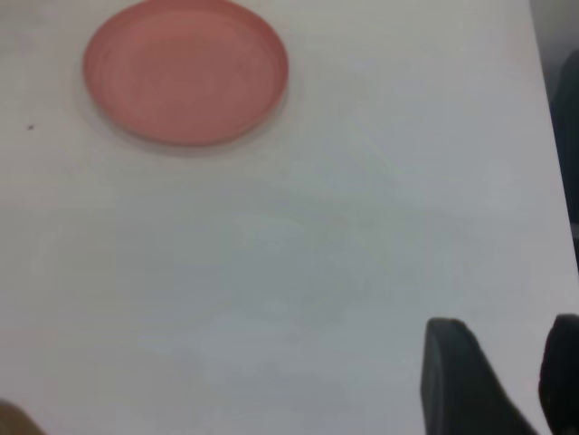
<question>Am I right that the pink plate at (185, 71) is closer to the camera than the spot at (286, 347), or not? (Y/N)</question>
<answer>N</answer>
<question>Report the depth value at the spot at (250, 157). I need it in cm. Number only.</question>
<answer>52.8</answer>
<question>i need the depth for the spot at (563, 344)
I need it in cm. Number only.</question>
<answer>11.9</answer>
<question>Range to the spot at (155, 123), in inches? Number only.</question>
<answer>21.1</answer>
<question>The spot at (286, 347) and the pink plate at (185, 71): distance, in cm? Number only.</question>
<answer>30.9</answer>
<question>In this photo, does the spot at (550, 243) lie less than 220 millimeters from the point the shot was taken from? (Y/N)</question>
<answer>N</answer>
